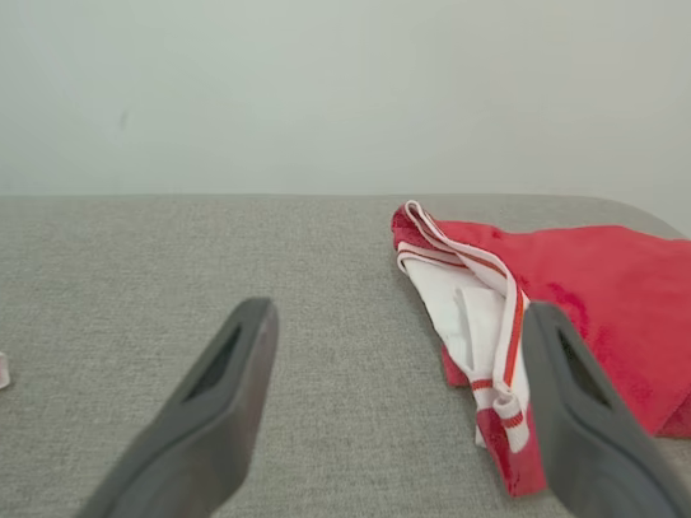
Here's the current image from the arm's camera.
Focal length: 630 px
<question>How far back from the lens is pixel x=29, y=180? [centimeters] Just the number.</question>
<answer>65.3</answer>
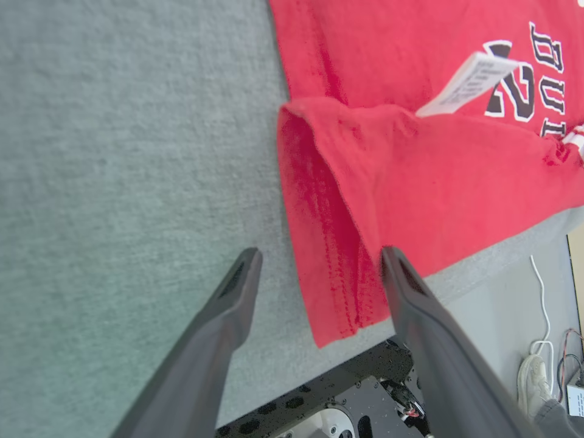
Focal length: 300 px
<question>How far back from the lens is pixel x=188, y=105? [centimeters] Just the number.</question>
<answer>8.8</answer>
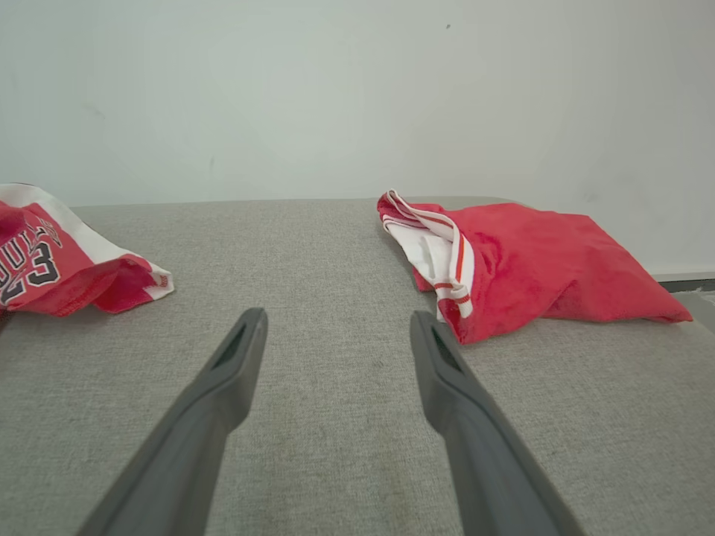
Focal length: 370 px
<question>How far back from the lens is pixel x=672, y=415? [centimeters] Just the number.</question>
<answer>21.2</answer>
